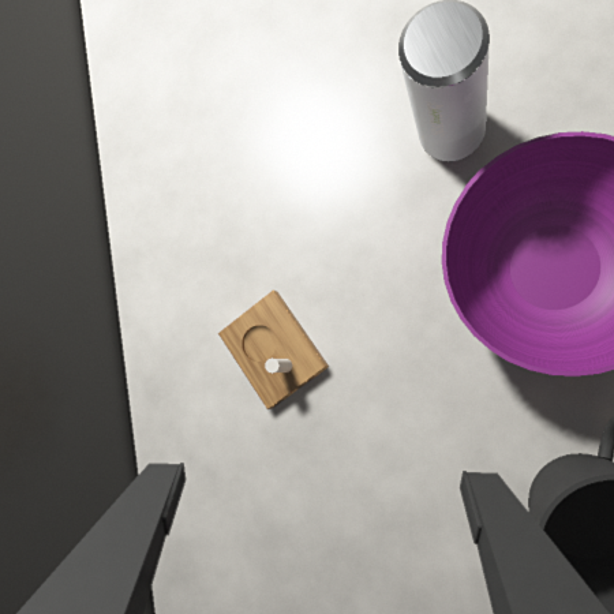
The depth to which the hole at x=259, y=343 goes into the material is 0.4 centimetres.
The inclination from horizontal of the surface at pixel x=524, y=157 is 76 deg.
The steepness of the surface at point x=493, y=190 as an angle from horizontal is 64 deg.
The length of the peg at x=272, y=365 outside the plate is 3.4 centimetres.
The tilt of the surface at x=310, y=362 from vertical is 89 deg.
